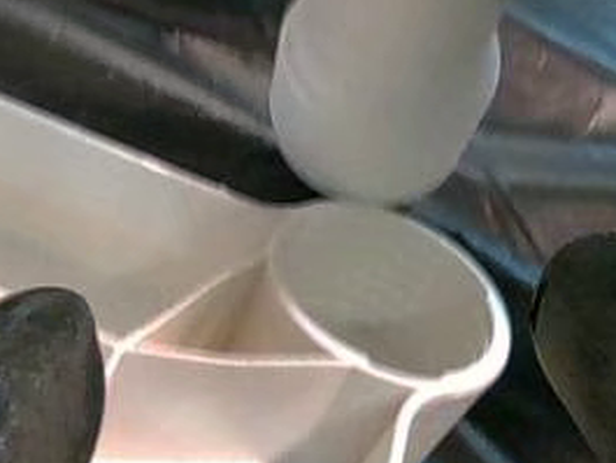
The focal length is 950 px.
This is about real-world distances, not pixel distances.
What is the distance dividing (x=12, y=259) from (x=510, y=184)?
0.539 ft

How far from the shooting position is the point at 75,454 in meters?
0.09

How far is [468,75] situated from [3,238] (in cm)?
11.2

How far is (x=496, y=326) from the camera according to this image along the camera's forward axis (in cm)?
19.5

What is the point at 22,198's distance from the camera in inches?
8.57

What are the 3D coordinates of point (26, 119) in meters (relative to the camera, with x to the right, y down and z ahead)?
(-0.063, -0.025, 0.209)

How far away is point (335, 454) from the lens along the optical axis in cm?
18.0

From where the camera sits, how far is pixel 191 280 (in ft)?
0.73

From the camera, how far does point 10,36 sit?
0.933ft

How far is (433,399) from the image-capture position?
0.561ft

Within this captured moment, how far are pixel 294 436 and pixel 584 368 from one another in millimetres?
90

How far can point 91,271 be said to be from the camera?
0.22m

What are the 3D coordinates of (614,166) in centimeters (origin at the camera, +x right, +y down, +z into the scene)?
(11.0, -2.3, 34.4)

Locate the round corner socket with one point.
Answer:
[387, 308]

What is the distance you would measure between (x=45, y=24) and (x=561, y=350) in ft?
0.78
